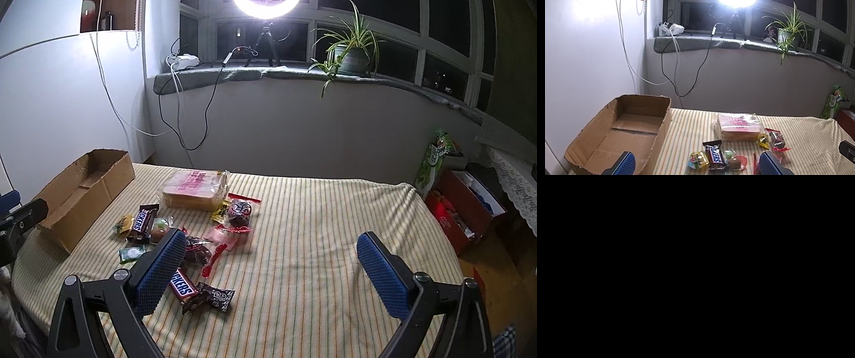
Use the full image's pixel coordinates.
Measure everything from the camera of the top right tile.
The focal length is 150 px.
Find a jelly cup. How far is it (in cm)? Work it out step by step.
Pixel: (699, 161)
Edge pixels: (688, 160), (708, 160)
Size in the image = 708 − 688 = 20 px
True size ≈ 3.8 cm
Distance = focal length × true size ÷ size in the image = 150 × 3.8 ÷ 20 = 28.5 cm
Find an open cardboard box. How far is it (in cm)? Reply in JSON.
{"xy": [619, 140], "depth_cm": 32.2}
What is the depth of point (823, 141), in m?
0.331
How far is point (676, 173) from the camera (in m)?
0.265
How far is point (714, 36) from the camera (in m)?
0.703
